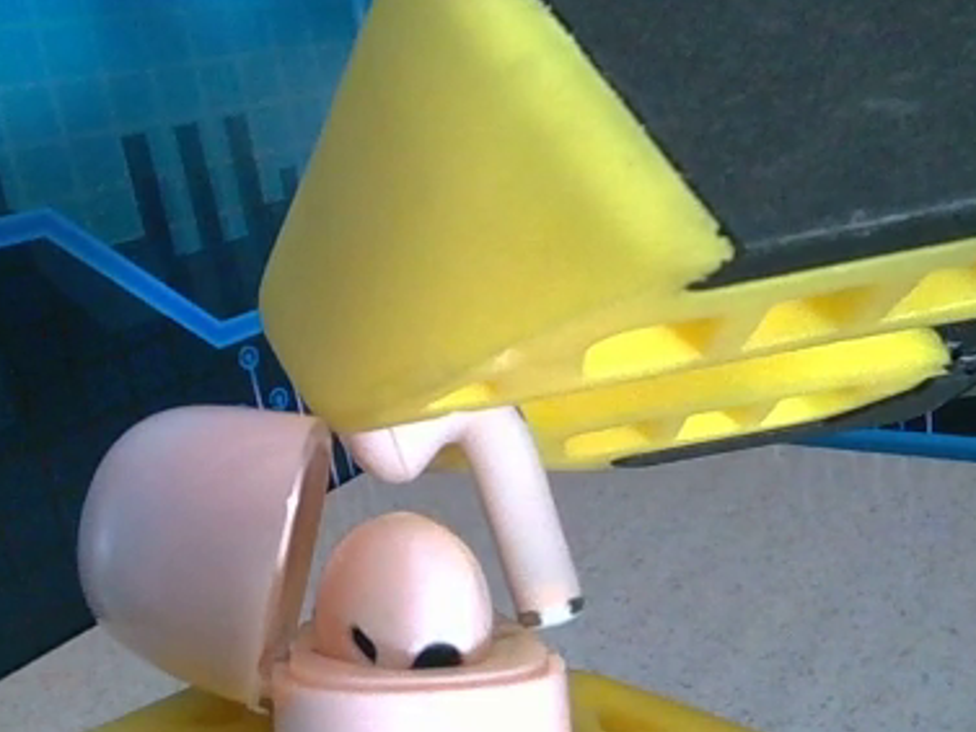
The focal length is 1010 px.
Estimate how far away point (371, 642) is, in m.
0.07
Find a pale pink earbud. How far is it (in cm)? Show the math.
Location: (399, 593)
Endpoints: (319, 591), (488, 591)
Apparent size = 488 - 319 = 169 px
True size ≈ 1.1 cm
Distance from the camera = focal length × true size / apparent size = 1010 × 1.1 / 169 = 6.6 cm
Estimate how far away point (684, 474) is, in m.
0.70
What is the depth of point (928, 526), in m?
0.57
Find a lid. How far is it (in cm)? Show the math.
Location: (203, 500)
Endpoints: (167, 672), (226, 406)
Apparent size = √((226 - 167)² + (672 - 406)²) = 272 px
True size ≈ 1.9 cm
Distance from the camera = focal length × true size / apparent size = 1010 × 1.9 / 272 = 7.1 cm
